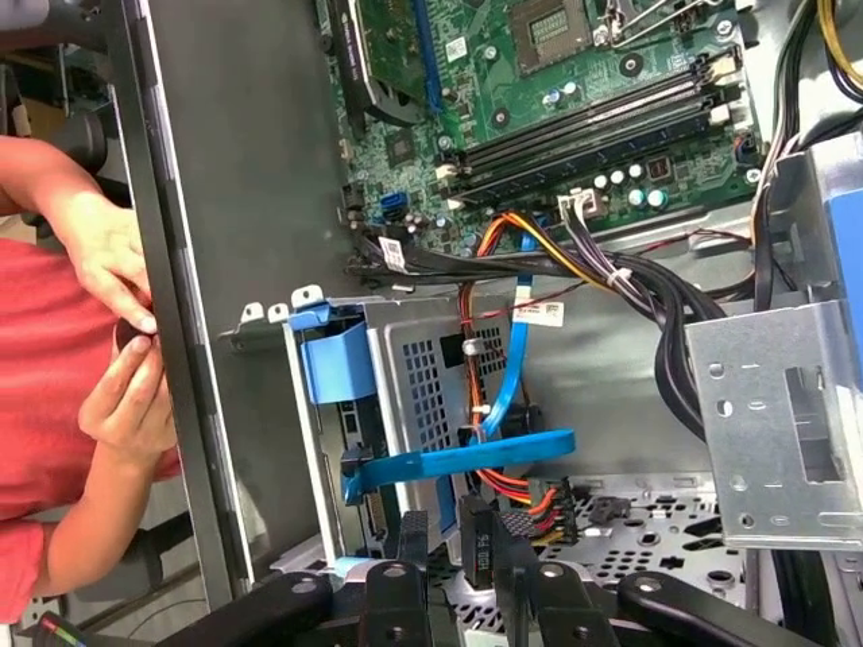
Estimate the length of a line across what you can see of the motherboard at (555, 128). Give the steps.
Real span ≈ 25.7 cm
Endpoints: (339, 128), (757, 128)
Span in pixels = 757 - 339 = 418 px
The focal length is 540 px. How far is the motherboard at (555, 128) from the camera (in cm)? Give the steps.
Depth = focal length × real span / span in pixels = 540 × 25.7 / 418 = 33.2 cm
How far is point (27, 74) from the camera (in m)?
1.85
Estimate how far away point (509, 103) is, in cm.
31.3
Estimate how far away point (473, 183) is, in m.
0.32
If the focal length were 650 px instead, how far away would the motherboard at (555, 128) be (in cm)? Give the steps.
Depth = focal length × real span / span in pixels = 650 × 25.7 / 418 = 40.0 cm
